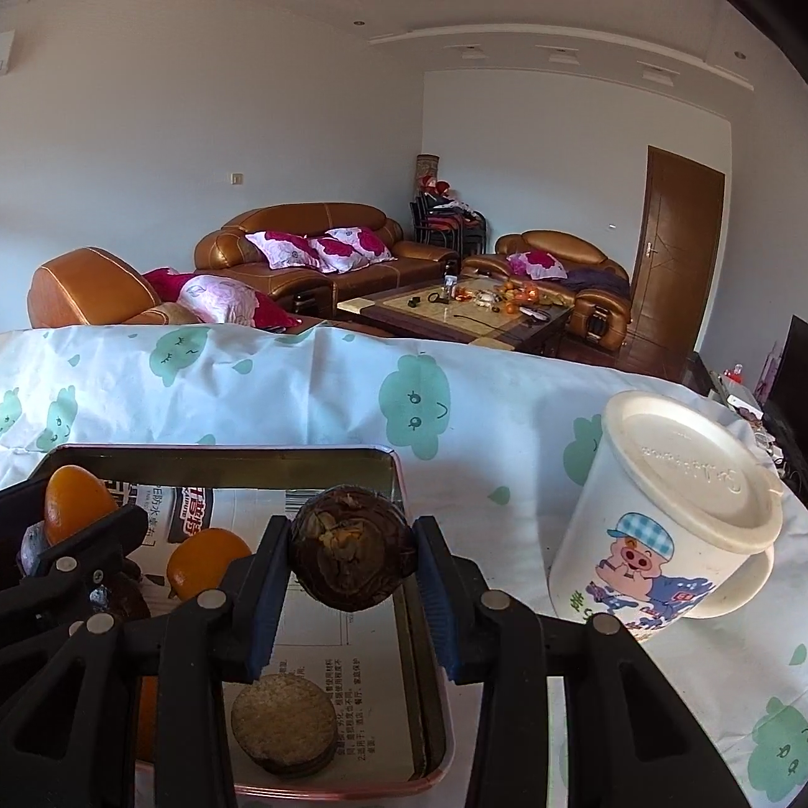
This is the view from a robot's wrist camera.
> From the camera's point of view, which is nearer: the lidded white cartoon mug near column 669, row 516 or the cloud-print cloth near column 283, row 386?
the lidded white cartoon mug
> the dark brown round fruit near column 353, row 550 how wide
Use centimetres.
approximately 4 centimetres
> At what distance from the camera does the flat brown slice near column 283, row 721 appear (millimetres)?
approximately 91 millimetres
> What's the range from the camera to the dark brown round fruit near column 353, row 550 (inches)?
approximately 4 inches
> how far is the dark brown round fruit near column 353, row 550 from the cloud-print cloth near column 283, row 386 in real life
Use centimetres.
approximately 16 centimetres
